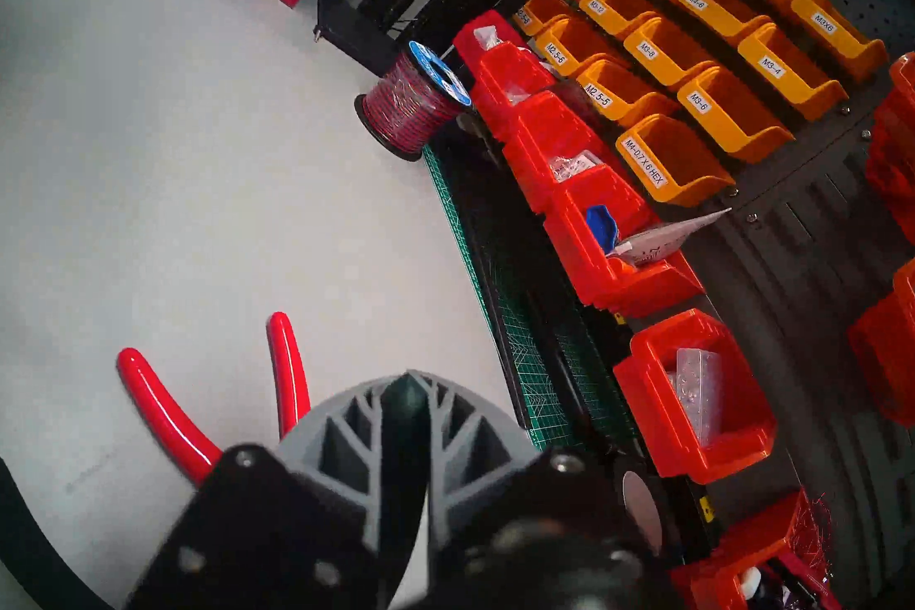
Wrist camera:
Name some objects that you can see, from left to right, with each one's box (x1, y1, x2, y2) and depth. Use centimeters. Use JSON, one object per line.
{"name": "green cutting mat", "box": [424, 147, 637, 449], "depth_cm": 40.9}
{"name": "red plastic bin", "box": [470, 42, 555, 142], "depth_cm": 43.6}
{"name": "red plastic bin", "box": [503, 91, 622, 213], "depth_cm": 39.5}
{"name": "yellow plastic bin", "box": [533, 17, 624, 77], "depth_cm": 50.5}
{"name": "red plastic bin", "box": [544, 165, 704, 317], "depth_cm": 28.6}
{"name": "yellow plastic bin", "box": [576, 60, 679, 128], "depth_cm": 45.9}
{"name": "red plastic bin", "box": [614, 309, 777, 484], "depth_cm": 24.3}
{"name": "yellow plastic bin", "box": [616, 114, 735, 207], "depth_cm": 41.7}
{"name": "yellow plastic bin", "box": [624, 17, 718, 91], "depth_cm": 42.1}
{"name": "yellow plastic bin", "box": [678, 67, 794, 163], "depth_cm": 37.9}

